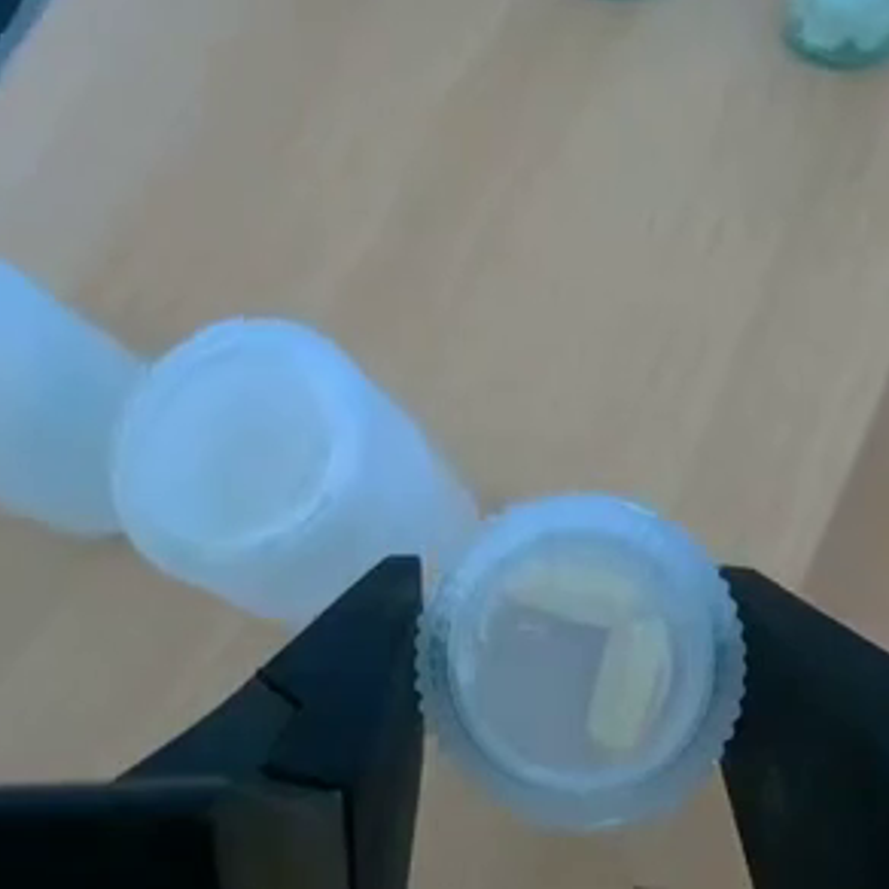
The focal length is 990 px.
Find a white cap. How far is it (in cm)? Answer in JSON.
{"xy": [579, 656], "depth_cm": 9.4}
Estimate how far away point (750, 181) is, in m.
0.172
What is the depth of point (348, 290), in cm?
18.1
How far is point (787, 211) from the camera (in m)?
0.169
